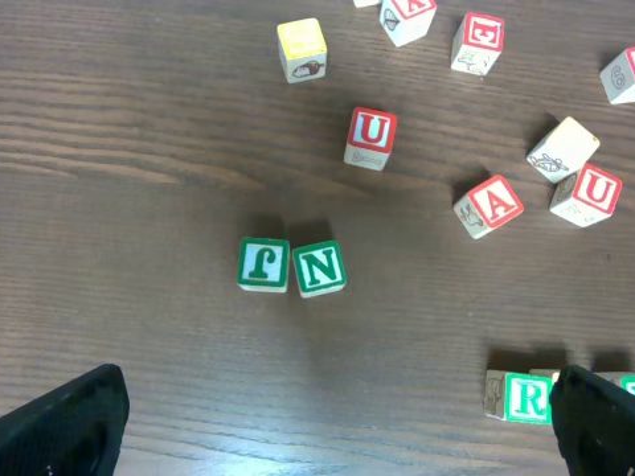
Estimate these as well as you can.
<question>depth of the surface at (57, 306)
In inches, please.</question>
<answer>I'd say 11.4 in.</answer>
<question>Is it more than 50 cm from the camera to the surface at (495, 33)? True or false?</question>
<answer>false</answer>
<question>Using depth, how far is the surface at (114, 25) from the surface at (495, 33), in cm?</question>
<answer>~29.2 cm</answer>
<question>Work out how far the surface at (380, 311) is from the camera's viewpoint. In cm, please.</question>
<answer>Looks like 29.4 cm.</answer>
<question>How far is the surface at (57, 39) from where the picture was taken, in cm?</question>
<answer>Roughly 33.5 cm.</answer>
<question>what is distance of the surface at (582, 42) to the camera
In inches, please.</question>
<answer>Close to 13.8 in.</answer>
